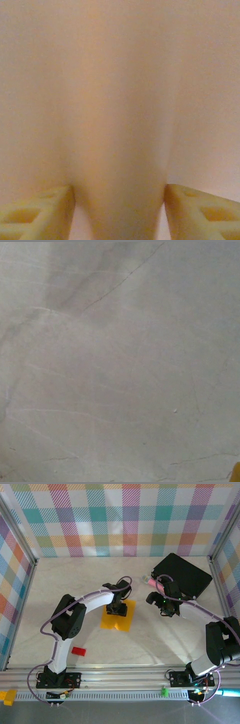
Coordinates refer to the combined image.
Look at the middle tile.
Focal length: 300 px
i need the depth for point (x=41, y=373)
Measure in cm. Roughly 17.3 cm.
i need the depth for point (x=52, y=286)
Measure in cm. Roughly 16.7 cm.
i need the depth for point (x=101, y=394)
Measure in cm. Roughly 16.2 cm.
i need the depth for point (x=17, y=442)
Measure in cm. Roughly 18.3 cm.
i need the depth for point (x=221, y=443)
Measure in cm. Roughly 14.3 cm.
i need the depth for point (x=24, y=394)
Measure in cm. Roughly 17.8 cm.
